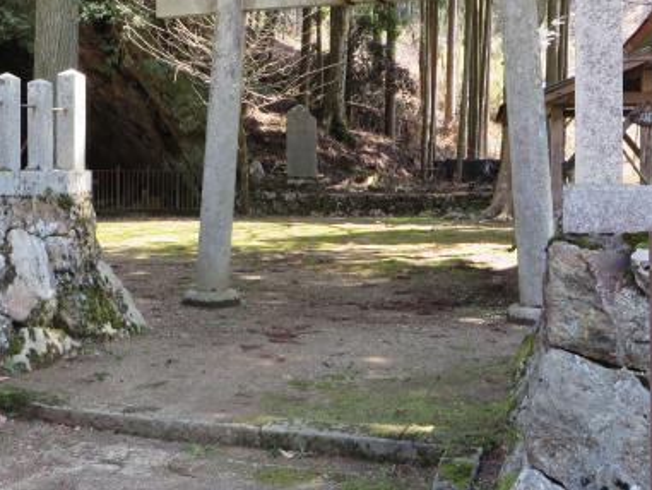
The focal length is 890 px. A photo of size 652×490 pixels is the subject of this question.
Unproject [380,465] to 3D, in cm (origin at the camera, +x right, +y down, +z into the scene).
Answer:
(28, 115, 484)

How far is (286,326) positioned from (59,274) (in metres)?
2.24

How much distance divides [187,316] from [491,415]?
4078 millimetres

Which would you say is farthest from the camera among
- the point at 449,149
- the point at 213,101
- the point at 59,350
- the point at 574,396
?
the point at 449,149

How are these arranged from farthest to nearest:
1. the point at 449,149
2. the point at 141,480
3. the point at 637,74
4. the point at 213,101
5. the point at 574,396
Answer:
1. the point at 449,149
2. the point at 637,74
3. the point at 213,101
4. the point at 141,480
5. the point at 574,396

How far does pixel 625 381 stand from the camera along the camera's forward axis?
370 cm

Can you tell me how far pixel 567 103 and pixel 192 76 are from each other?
10.0 m

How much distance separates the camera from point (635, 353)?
3695mm

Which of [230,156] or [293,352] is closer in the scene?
[293,352]

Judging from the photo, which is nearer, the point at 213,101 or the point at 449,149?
the point at 213,101

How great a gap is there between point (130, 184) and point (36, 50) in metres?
14.6

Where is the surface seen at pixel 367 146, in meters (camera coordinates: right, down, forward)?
(1.22, -2.95, 26.70)

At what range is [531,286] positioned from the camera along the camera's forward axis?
811cm

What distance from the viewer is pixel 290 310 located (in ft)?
30.0

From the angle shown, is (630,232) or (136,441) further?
(136,441)

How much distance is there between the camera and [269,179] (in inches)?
873

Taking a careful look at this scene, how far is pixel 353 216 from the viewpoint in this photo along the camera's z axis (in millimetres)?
21111

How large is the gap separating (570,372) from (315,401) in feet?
7.30

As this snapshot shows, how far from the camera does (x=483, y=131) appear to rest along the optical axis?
91.7 ft

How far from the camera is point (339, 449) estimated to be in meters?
4.94

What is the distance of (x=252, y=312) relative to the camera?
9.00m

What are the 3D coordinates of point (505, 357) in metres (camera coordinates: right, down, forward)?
(1.34, 0.83, 6.92)

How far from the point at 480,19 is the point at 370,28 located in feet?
10.3
